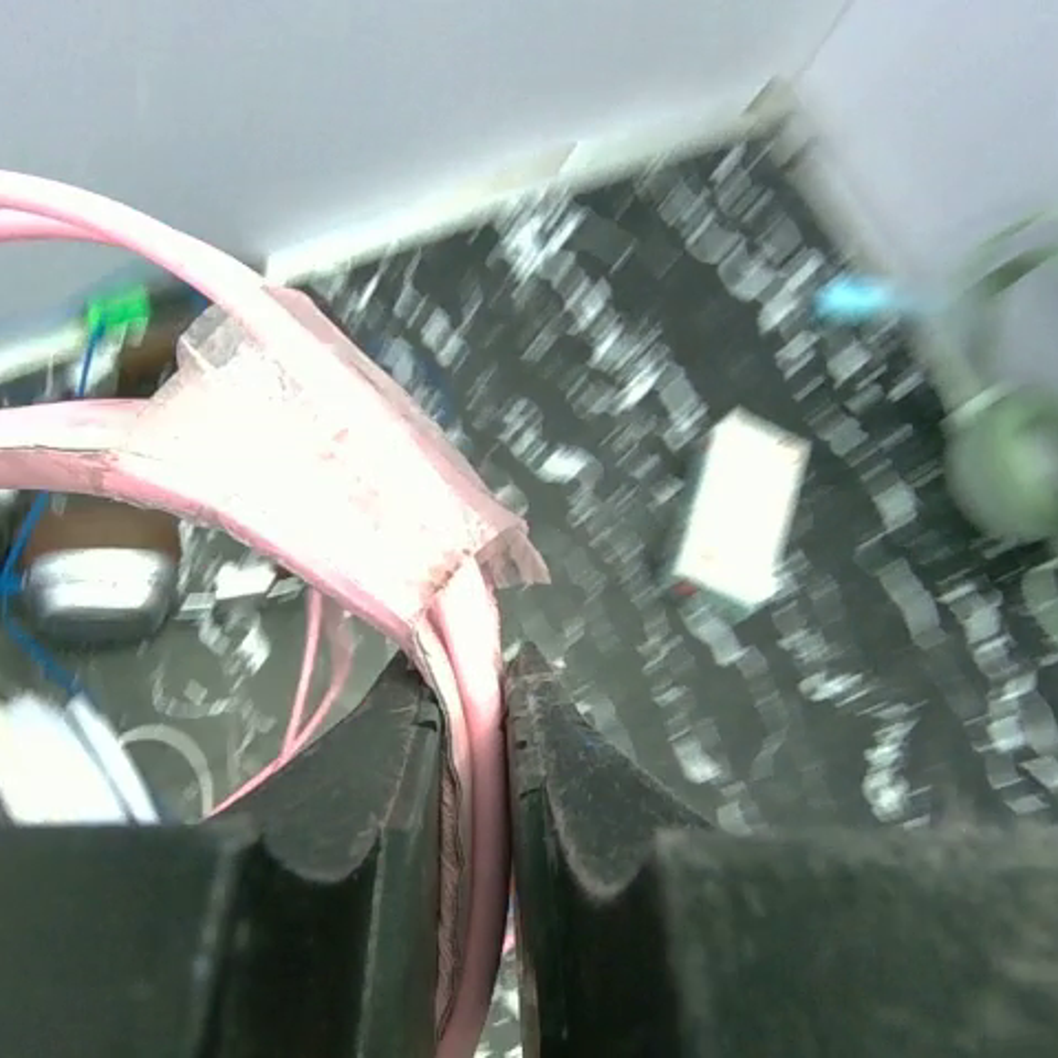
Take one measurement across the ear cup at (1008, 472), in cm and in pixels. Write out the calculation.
Real size ≈ 10.1 cm
Edges: (987, 531), (1038, 390)
Apparent size = sqrt((1038 - 987)^2 + (531 - 390)^2) = 150 px
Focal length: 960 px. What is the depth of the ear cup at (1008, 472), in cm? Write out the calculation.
Distance from the camera = focal length * real size / apparent size = 960 * 10.1 / 150 = 64.6 cm
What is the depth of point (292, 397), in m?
0.121
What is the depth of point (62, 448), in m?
0.115
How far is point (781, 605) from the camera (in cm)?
58.9
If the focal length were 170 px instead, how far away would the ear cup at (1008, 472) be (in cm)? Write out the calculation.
Distance from the camera = focal length * real size / apparent size = 170 * 10.1 / 150 = 11.4 cm
